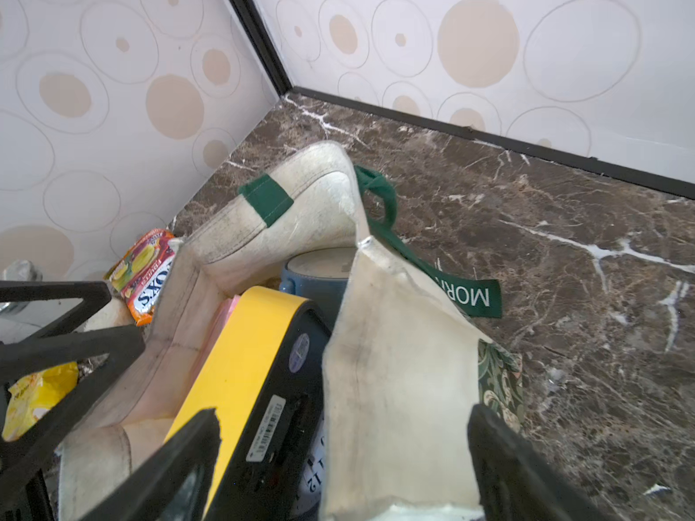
**Question:** Will a move to the left bring the gripper farther from the canvas bag at (250, 238)? (Y/N)
**Answer:** N

**Question:** So in this frame, is the gripper off to the right or the left of the dark green strap at (268, 197)?
**Answer:** right

